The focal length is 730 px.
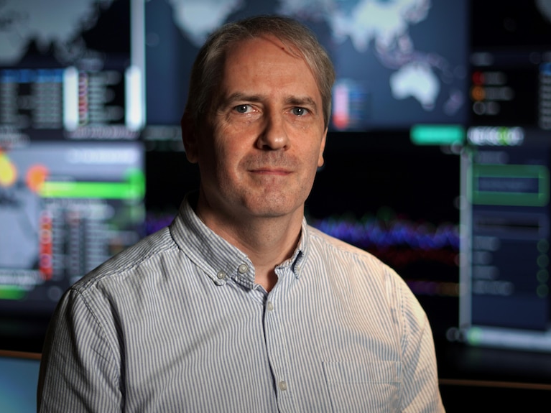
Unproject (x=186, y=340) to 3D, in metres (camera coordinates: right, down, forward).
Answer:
(-0.14, 0.21, 1.15)

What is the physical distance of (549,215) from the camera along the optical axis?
7.33 feet

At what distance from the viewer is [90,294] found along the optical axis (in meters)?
1.14

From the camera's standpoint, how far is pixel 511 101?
2.26m

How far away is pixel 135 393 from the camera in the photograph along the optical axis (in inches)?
43.4

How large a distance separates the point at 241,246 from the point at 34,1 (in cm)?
185

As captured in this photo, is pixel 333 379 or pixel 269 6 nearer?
pixel 333 379

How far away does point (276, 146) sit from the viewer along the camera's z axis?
1.15 metres

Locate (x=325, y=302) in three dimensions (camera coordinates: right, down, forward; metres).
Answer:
(0.09, 0.17, 1.26)

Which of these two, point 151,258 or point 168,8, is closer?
point 151,258

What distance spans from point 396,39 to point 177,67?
75cm

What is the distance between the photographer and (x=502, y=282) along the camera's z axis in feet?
7.53

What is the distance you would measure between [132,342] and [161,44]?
1621 millimetres

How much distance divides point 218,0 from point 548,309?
147cm

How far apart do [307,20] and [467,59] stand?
525mm

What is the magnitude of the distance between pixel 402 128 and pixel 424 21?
339 millimetres

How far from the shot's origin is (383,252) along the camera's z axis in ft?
7.92

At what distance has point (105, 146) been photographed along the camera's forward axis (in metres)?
2.61

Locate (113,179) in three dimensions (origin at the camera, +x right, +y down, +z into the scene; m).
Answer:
(-0.58, -0.10, 2.60)

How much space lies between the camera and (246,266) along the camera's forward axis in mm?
1188
